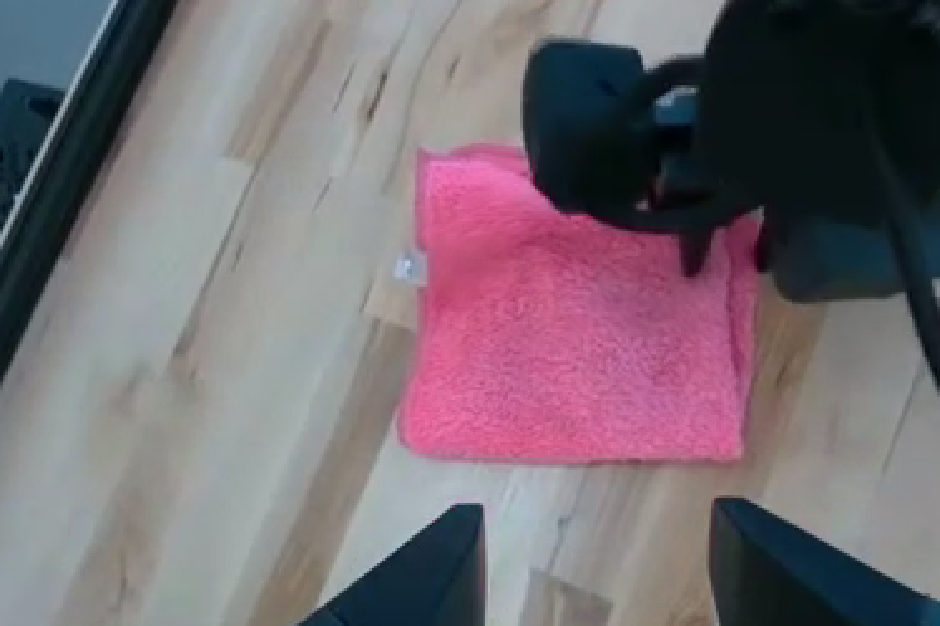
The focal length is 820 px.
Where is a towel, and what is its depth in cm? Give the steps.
Pixel: (579, 348)
Endpoints: (420, 298), (751, 321)
Size in pixels = sqrt((751 - 420)**2 + (321 - 298)**2) = 332 px
Physical size ~ 15.6 cm
Depth = focal length * physical size / size in pixels = 820 * 15.6 / 332 = 38.5 cm
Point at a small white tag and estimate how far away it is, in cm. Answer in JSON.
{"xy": [413, 262], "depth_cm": 41.4}
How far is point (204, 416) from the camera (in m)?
0.423
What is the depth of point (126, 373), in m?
0.437
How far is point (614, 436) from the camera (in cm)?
35.7
